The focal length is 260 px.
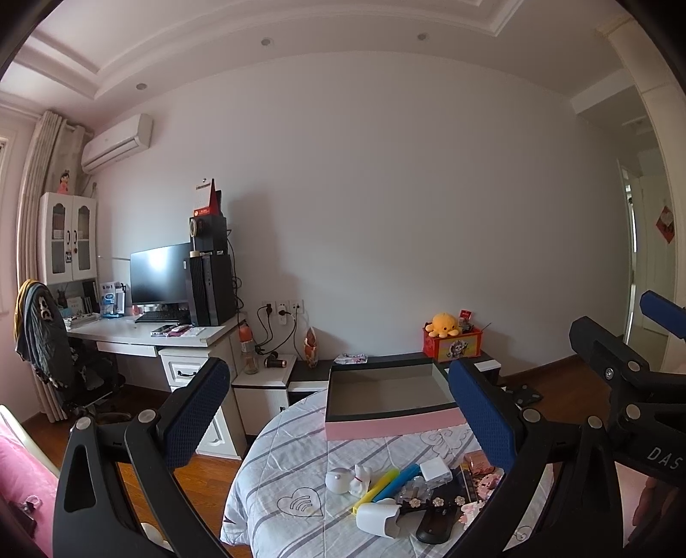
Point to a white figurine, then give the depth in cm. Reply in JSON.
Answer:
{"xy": [347, 479], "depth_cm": 30.1}

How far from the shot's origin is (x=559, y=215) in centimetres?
150.1

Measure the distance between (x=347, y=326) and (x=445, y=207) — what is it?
96.6 cm

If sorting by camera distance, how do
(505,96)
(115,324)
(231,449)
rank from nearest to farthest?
(231,449) < (115,324) < (505,96)

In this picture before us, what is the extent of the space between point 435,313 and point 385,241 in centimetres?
55.2

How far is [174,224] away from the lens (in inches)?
60.47

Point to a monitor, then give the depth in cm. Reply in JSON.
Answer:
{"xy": [160, 279], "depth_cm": 140.4}

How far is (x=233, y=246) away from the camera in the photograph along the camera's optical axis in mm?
1542

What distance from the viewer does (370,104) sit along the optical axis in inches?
57.35

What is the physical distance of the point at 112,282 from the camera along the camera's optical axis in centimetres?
156.1

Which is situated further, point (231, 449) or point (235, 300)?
point (235, 300)

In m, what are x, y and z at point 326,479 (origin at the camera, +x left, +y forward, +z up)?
(0.016, 0.308, -0.286)

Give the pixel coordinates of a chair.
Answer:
(52, 344)

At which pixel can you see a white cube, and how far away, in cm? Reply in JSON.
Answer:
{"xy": [435, 469], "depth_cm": 30.3}

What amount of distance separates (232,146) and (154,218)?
75.6 centimetres

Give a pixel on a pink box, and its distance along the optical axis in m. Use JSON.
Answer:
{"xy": [388, 423], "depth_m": 0.434}

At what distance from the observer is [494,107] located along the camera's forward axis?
1432 mm

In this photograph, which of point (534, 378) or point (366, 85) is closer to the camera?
point (366, 85)

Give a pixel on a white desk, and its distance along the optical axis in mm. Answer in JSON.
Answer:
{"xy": [142, 333], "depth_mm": 1140}

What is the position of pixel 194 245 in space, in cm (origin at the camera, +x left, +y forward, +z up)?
(75.6, 124.6, 19.6)

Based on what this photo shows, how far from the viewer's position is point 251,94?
4.753 feet

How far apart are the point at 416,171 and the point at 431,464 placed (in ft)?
5.144

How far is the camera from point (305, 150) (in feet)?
4.890
